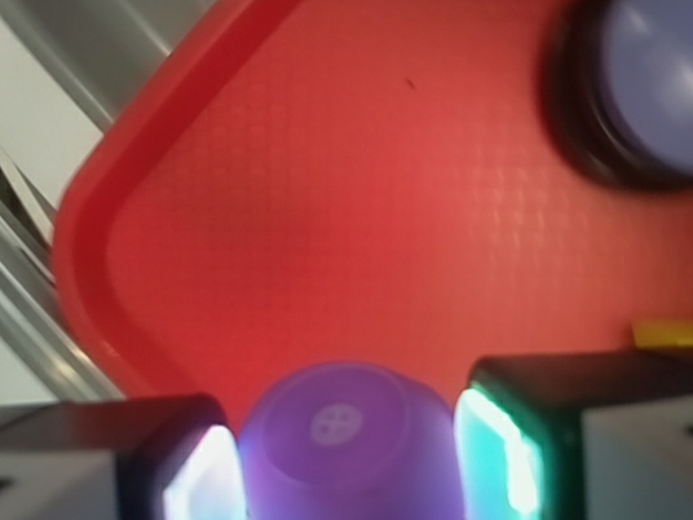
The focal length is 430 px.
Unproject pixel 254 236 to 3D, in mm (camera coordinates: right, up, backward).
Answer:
(-38, 10, -176)

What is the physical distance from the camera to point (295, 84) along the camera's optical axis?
0.538ft

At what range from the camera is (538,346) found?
0.17 m

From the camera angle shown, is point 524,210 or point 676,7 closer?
point 676,7

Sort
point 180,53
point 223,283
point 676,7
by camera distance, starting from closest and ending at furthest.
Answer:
point 676,7 → point 180,53 → point 223,283

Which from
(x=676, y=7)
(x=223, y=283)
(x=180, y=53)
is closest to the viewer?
(x=676, y=7)

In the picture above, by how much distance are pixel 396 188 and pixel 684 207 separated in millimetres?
109

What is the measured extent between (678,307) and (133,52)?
0.28 meters

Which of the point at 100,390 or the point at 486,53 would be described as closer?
the point at 486,53

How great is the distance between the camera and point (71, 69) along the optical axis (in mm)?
183

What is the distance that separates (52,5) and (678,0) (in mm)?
261

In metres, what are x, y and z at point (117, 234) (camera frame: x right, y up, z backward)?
(-0.101, 0.011, -0.184)

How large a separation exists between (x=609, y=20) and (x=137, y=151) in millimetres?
170

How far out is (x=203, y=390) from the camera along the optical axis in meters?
0.19

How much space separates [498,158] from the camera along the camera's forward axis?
15.9 centimetres

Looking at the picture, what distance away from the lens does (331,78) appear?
0.531 feet

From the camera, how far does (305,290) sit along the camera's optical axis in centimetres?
17.7

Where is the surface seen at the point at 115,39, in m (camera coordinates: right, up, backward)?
(-0.122, 0.117, -0.218)

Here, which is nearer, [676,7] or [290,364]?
[676,7]

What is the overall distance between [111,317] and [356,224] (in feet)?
0.38

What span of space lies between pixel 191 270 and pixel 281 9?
10.9 cm

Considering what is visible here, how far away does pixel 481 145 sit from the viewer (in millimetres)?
159

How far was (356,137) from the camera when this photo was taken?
16.4 cm
